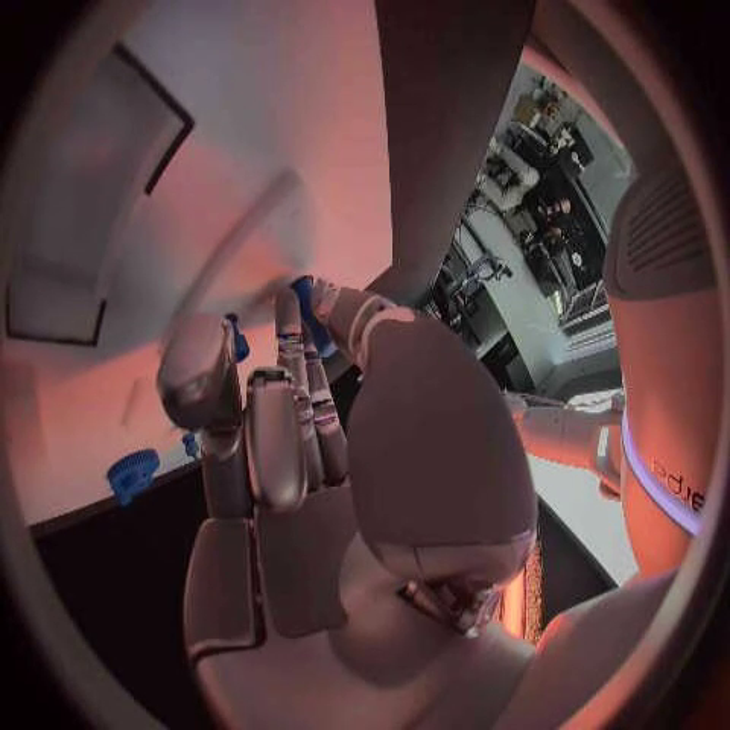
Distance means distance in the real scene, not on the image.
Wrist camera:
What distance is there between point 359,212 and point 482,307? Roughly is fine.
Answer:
~163 centimetres
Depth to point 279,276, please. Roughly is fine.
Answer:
~11 centimetres
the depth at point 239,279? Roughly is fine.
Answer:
~9 centimetres
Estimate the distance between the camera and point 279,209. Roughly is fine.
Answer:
~8 centimetres
